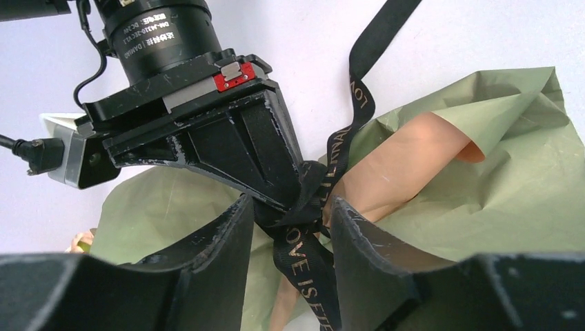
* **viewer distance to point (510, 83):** 14 cm.
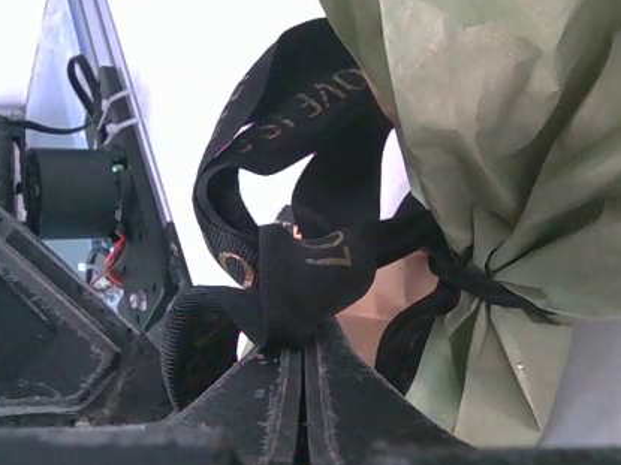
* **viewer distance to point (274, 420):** 8 cm.
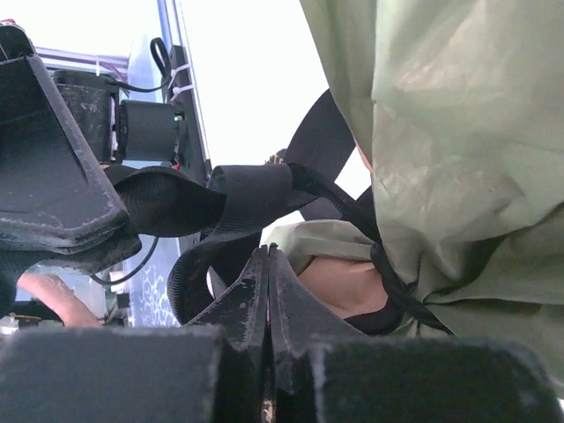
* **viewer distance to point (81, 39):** 63 cm.
